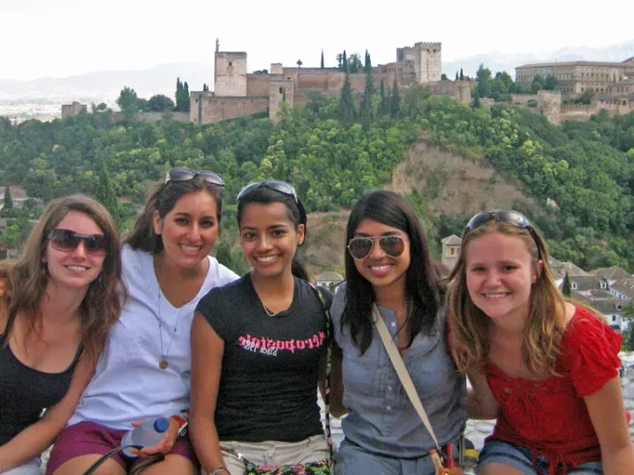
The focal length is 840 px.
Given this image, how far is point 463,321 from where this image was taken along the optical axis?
2.92m

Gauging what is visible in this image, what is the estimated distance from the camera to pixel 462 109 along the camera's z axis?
39.8 meters

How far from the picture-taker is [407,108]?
4015 centimetres

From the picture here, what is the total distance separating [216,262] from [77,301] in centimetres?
57

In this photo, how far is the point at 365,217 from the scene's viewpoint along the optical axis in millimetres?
3020

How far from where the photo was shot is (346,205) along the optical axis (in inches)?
1306

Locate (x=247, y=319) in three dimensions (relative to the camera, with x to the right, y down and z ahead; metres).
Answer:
(-0.25, 0.29, 3.00)

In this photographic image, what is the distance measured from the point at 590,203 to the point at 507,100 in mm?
12177

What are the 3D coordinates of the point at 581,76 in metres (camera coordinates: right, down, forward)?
(15.52, -9.46, 48.27)

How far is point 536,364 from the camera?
275 centimetres

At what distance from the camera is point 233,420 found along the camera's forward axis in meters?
3.03

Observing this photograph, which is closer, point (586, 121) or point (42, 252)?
point (42, 252)

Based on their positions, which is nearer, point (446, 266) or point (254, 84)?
point (446, 266)

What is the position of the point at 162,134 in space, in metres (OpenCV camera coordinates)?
(-7.85, -5.22, 42.87)

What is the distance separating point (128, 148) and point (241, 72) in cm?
702

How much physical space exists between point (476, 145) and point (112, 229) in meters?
35.8

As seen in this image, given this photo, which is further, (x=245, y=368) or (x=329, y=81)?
(x=329, y=81)

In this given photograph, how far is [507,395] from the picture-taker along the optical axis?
2.89 m

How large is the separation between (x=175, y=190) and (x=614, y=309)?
19.9 meters

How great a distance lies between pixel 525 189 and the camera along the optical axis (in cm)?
3585

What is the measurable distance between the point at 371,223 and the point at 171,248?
29.9 inches
